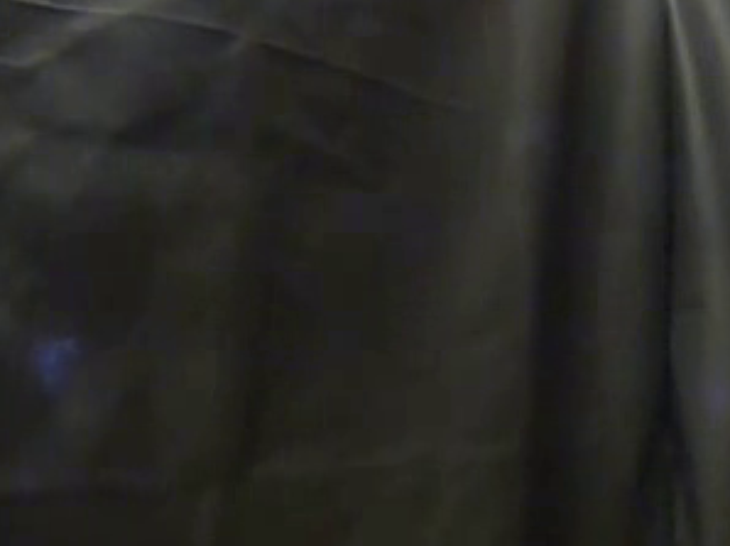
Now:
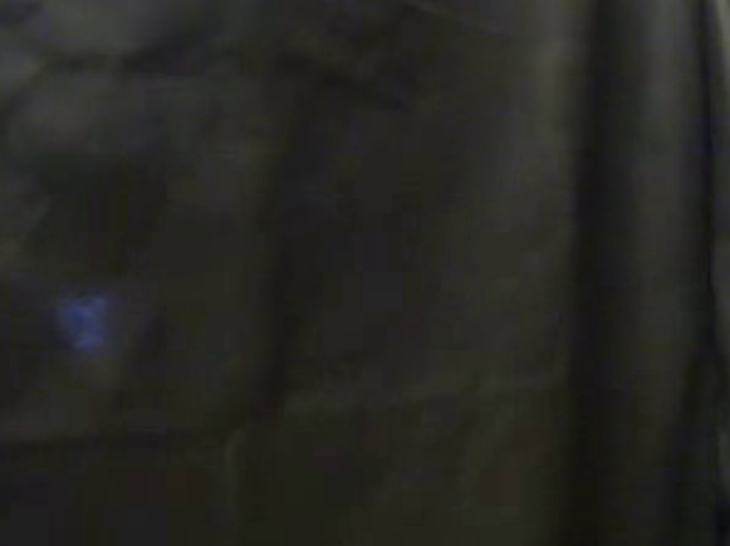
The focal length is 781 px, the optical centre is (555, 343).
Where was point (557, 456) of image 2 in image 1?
[514, 520]
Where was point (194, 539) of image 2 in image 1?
out of view
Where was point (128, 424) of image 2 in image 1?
[110, 483]
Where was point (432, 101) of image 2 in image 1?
[404, 178]
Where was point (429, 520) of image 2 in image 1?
out of view
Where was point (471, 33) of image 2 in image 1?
[444, 110]
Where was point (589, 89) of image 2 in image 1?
[554, 165]
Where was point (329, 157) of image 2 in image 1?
[305, 232]
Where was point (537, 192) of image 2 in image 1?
[501, 266]
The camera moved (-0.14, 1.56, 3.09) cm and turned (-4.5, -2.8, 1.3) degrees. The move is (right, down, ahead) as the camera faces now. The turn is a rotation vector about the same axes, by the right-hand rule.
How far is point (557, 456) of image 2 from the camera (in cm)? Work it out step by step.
Match in image 1: (514, 520)
Lens distortion: too large to triangulate
Depth by eye ≈ 67.4 cm
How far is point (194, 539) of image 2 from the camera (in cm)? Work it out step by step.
Match in image 1: out of view, so can't triangulate
Depth by eye ≈ 43.1 cm
